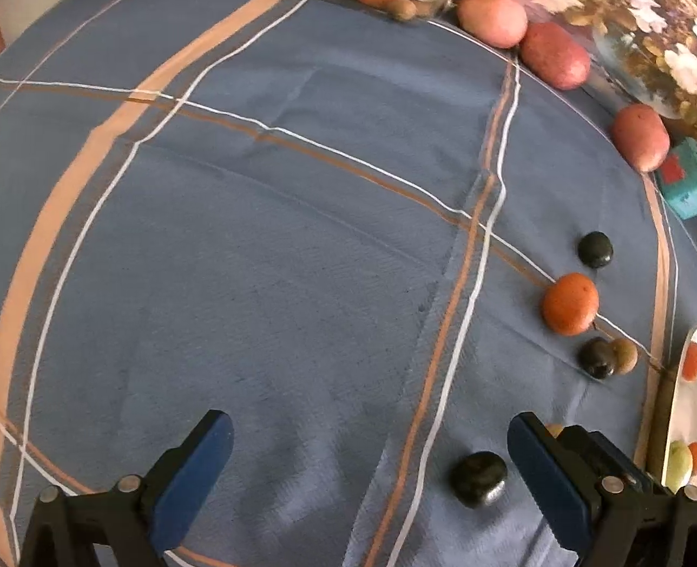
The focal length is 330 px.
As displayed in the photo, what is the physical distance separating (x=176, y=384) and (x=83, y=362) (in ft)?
0.166

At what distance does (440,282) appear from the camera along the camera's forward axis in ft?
0.511

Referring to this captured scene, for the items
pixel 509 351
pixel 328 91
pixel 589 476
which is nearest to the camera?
pixel 589 476

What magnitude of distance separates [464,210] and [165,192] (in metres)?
0.156

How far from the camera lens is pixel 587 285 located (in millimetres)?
142

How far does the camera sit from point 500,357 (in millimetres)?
152

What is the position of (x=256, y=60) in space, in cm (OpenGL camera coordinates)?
(-6.2, 14.8, -17.8)

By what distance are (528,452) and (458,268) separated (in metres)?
0.098

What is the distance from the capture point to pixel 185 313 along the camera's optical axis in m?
0.129

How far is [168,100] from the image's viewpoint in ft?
0.515

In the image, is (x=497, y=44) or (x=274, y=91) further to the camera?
(x=497, y=44)

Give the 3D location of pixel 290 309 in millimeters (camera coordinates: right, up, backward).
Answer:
(-25, -11, -138)

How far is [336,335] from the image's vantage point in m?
0.139

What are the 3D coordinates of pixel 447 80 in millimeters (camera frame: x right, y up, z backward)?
(69, 152, -204)

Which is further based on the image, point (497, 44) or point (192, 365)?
point (497, 44)

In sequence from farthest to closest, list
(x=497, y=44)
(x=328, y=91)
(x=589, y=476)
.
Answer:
(x=497, y=44) > (x=328, y=91) > (x=589, y=476)

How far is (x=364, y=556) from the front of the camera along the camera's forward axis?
4.32 inches

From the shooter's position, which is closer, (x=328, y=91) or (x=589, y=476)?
(x=589, y=476)

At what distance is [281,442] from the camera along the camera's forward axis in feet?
0.399

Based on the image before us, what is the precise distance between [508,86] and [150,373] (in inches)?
12.35

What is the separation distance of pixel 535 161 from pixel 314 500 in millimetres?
246

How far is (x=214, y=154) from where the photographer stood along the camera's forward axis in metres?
0.152

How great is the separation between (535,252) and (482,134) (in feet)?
0.285
